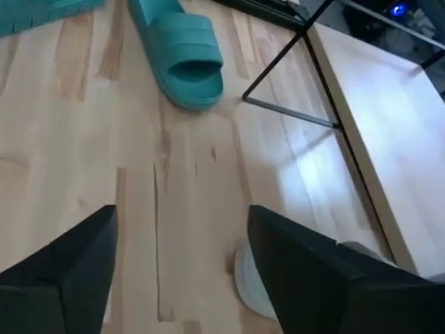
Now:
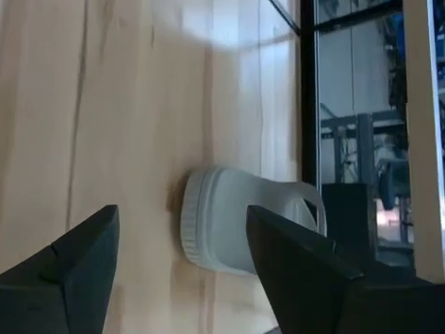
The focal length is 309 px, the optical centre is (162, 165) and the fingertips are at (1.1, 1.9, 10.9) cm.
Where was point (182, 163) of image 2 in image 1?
[233, 242]
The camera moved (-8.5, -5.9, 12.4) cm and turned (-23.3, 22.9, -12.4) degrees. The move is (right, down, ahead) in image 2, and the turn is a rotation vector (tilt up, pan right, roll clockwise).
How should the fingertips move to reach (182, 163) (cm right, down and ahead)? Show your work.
In image 1: (233, 242)
Lens distortion: small
Without the rotation = (233, 242) rotated by (23.3, -22.9, 12.4) degrees = (103, 113)
Disparity in x = 103 - 182 = -79 px
Pixels from centre = 103 - 162 = -59 px
Depth = (focal length * move right - pixels from centre * move ahead) / disparity = (309 * (-8.5) - (-59) * 12.4) / (-79) = (-2626.5 - (-731.6)) / (-79) = -1894.9 / (-79) = 24.0 cm
Right of the camera = (x - centre x) * depth / focal length = (182 - 162) * 24.0 / 309 = 1.6 cm
Down from the camera = (y - centre y) * depth / focal length = (163 - 165) * 24.0 / 309 = -0.2 cm
From the fingertips = (right, down, depth) - fingertips = (1.6, -0.2, 24.0) - (1.1, 1.9, 10.9) = (0.5, -2.1, 13.1) cm
Between the fingers? no
